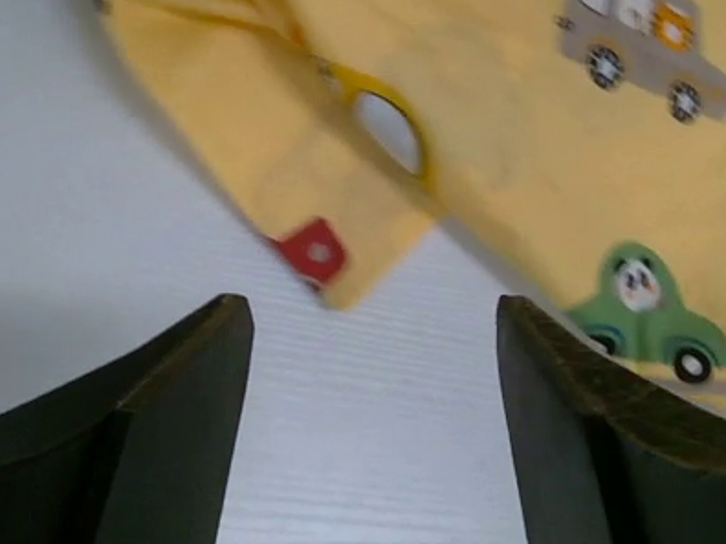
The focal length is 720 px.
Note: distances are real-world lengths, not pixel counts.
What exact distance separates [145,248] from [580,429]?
0.20 m

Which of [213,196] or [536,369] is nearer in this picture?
[536,369]

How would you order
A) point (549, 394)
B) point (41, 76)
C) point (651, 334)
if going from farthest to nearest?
point (651, 334) → point (41, 76) → point (549, 394)

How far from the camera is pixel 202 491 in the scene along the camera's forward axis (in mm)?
119

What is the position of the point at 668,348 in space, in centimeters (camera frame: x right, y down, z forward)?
(13.6, 3.4, 31.4)

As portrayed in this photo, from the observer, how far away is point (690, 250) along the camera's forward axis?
326 mm

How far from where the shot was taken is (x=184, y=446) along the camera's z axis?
0.11 meters

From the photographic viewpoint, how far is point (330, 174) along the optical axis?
0.27 metres

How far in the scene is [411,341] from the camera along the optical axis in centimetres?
28.9

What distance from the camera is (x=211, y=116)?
0.826 feet

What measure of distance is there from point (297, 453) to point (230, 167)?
0.11 m

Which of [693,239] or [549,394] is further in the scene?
[693,239]

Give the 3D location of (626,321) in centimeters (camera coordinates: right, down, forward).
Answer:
(11.5, 2.1, 30.8)

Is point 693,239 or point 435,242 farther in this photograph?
point 693,239

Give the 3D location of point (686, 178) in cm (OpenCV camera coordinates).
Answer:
(14.9, -4.3, 32.1)

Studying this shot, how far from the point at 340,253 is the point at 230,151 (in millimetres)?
56

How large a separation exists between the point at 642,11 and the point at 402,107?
12.8 centimetres

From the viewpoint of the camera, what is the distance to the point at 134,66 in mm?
239

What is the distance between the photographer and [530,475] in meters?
0.12

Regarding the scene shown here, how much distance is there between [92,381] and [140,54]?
0.17 meters

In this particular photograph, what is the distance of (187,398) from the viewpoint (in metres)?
0.11

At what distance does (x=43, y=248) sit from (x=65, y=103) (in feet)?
0.16

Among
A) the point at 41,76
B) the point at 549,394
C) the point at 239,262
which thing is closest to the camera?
the point at 549,394
